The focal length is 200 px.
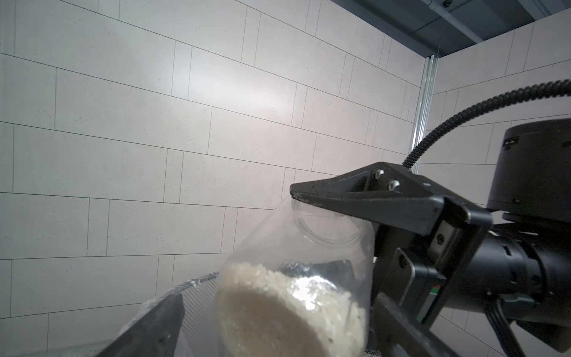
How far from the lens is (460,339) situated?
2.210 feet

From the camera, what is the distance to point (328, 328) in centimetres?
7.0

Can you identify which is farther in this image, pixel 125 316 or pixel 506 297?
pixel 125 316

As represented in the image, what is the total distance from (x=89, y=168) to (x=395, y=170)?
0.624 metres

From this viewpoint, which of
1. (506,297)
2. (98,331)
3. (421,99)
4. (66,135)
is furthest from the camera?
(421,99)

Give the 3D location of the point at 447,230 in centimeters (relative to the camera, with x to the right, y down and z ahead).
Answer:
(9.4, 2.2, 10.9)

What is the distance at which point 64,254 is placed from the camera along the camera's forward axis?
470 millimetres

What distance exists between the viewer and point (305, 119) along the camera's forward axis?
0.643m

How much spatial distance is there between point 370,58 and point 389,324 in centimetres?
84.9

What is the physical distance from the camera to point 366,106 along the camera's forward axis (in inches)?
28.73

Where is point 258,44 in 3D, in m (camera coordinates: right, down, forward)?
(-0.053, -0.381, 0.567)

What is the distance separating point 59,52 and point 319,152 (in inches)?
27.13

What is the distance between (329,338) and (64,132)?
654mm

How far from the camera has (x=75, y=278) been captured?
479 mm

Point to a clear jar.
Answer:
(293, 241)

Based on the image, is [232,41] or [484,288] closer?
[484,288]

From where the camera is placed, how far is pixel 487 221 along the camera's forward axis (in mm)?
98

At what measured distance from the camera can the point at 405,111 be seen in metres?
0.801
